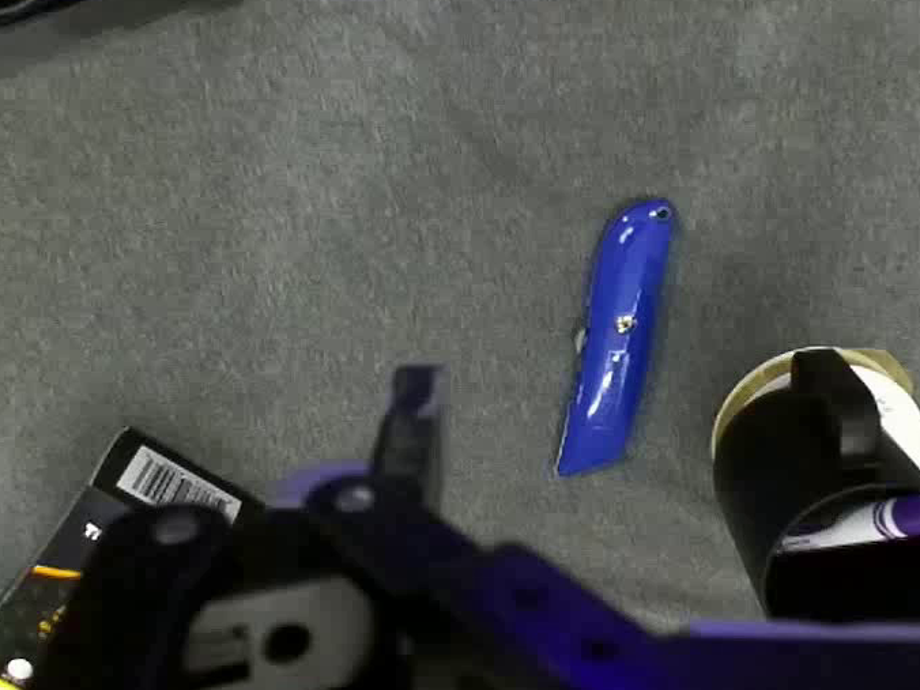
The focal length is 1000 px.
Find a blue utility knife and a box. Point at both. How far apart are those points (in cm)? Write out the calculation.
Blue utility knife: at (625, 283), depth ≈ 45.2 cm
Box: at (140, 481), depth ≈ 44.2 cm
Difference in the image plane ≈ 23.2 cm
Depth difference = 45.2 - 44.2 = 1.0 cm
Distance = sqrt(difference in the image plane^2 + depth difference^2) = sqrt(23.2^2 + 1.0^2) = 23.2 cm
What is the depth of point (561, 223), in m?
0.453
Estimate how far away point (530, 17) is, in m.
0.425
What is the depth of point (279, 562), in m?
0.112
